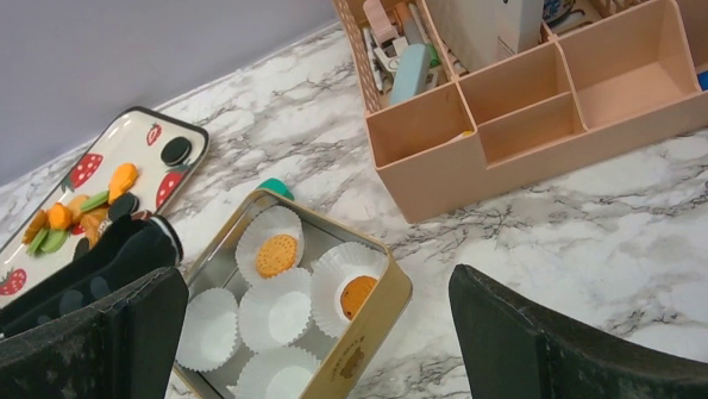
Holding the white paper cup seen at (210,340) still, which way must the gripper be shifted, left or right as the camera sees it, to end up at the white paper cup? -> left
If the image is read out row by row starting from the top, is the orange cookie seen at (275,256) reached after the white paper cup? -> no
